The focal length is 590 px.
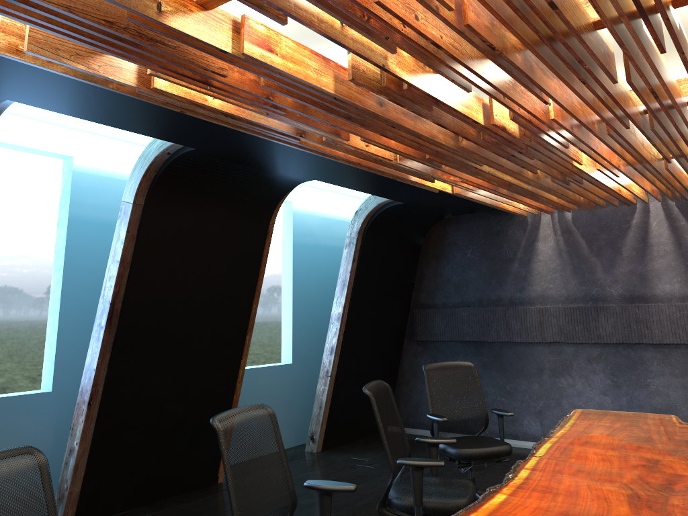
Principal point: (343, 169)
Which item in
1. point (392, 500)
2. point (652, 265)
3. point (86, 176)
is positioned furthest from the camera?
point (652, 265)

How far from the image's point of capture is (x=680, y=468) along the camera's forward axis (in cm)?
331

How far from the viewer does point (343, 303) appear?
24.8 feet

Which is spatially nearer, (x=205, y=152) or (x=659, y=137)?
(x=659, y=137)

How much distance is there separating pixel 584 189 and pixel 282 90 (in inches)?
162

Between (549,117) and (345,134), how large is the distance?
1410 millimetres

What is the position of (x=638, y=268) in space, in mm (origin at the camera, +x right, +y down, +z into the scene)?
(3542, 1188, 7083)

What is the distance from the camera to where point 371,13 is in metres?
2.46

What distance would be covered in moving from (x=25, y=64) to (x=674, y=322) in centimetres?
695

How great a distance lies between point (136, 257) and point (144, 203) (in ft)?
1.55

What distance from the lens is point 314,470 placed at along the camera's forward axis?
655cm

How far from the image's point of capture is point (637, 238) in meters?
7.15

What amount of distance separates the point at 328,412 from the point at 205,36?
6.10 metres

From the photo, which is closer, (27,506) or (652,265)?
(27,506)

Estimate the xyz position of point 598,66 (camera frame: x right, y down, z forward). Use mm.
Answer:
(1398, -565, 3240)

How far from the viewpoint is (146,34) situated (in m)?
2.69

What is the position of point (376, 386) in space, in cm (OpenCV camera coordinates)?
(23, 151, 411)

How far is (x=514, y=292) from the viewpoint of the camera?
7.93m

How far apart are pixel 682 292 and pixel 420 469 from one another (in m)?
4.67

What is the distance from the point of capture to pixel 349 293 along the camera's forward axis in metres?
7.61

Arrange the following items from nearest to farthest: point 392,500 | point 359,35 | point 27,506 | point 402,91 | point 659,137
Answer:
point 27,506 < point 359,35 < point 402,91 < point 392,500 < point 659,137

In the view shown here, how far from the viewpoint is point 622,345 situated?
704 centimetres

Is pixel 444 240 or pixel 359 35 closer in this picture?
pixel 359 35
